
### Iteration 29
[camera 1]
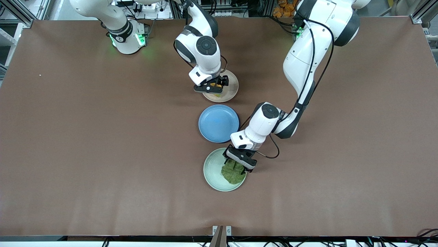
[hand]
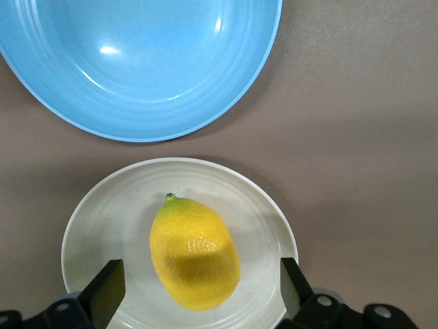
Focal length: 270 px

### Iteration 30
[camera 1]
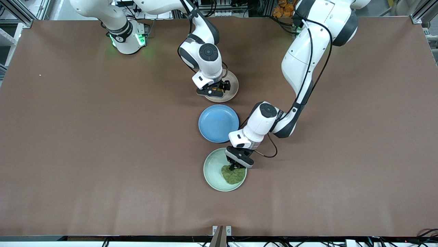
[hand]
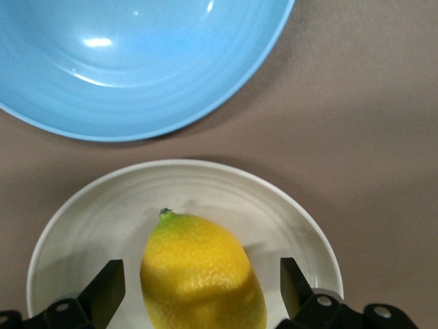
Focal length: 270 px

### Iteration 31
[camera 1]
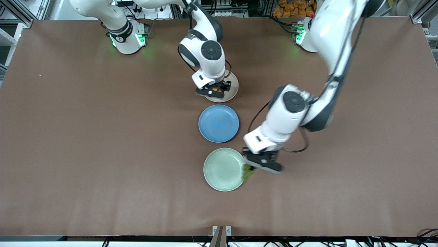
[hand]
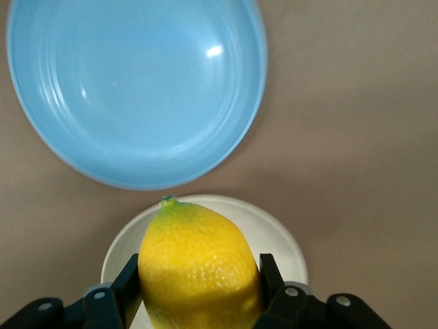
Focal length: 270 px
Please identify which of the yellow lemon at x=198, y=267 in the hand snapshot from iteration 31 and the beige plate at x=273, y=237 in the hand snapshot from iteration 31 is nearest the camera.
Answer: The yellow lemon
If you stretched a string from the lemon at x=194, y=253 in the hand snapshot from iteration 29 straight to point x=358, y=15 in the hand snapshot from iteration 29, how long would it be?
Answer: 20.7 centimeters
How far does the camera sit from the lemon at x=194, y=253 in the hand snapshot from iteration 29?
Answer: 17.3 centimeters
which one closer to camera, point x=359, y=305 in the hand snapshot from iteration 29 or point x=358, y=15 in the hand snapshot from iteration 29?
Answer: Point x=358, y=15 in the hand snapshot from iteration 29
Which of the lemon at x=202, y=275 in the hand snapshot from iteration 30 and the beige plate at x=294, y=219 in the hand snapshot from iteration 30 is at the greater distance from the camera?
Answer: The beige plate
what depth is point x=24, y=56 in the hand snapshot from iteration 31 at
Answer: 20.3 centimeters
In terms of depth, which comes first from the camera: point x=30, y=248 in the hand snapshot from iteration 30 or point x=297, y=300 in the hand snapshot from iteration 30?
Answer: Point x=297, y=300 in the hand snapshot from iteration 30
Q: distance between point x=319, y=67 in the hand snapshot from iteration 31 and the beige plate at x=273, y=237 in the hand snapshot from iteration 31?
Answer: 15.5 centimeters
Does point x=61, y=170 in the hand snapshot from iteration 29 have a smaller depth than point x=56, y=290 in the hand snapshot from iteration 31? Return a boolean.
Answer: True
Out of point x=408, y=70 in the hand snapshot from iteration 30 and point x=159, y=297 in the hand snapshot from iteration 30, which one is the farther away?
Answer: Point x=408, y=70 in the hand snapshot from iteration 30
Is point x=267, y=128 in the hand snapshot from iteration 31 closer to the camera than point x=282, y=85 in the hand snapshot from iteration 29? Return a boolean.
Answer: False
